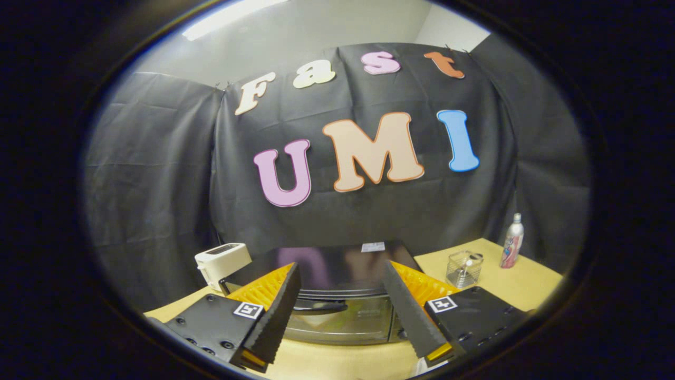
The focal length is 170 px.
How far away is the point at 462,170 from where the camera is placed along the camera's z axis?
571mm

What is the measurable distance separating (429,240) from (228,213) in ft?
3.295

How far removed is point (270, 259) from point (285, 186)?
1.461 ft

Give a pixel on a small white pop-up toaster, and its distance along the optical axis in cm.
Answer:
(223, 263), 45.6 cm

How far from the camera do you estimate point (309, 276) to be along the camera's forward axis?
0.251 m

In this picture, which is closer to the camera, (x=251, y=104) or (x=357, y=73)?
(x=357, y=73)

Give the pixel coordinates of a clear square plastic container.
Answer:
(464, 268)

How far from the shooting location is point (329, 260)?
311 mm

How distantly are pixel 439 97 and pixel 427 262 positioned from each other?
79.1 centimetres

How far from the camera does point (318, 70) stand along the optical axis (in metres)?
0.643

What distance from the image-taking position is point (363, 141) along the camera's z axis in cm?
63.0

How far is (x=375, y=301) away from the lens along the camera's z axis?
0.184 m

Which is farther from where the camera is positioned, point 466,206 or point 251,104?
point 251,104

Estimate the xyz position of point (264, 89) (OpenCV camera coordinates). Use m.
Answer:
(-0.437, -0.694, 0.713)

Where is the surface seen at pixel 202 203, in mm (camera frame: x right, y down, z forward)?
(-778, 44, 722)

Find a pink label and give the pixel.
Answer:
(512, 241)

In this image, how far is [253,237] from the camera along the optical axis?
78.2 centimetres

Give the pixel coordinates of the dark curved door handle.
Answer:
(319, 307)

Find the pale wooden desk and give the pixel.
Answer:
[527, 285]

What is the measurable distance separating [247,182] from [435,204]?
862 mm

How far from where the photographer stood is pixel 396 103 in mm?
592
